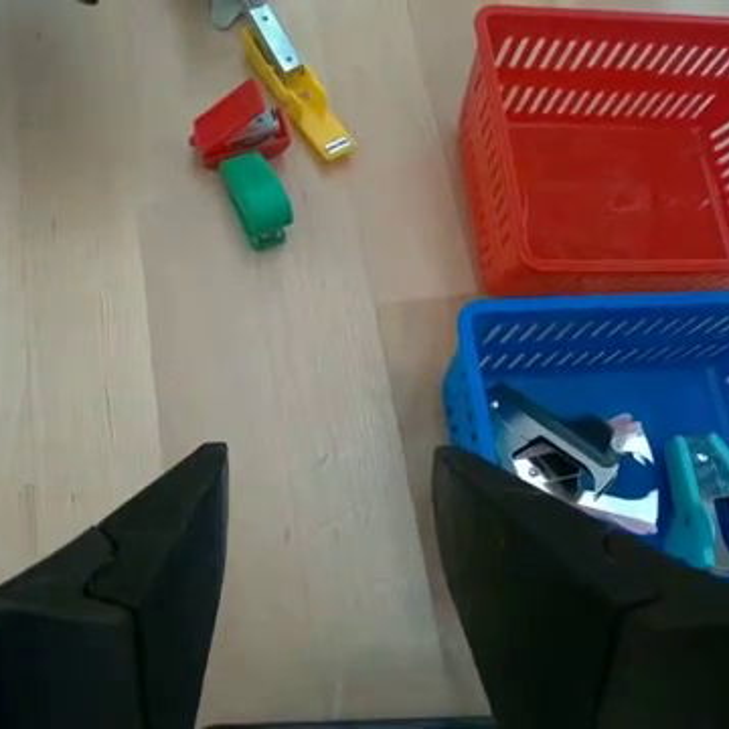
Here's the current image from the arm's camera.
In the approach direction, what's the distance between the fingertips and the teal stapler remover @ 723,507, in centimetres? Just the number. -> 11.9
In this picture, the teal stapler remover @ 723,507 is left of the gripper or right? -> right
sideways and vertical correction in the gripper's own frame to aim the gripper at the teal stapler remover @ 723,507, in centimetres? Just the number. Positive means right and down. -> 16.2, 8.4
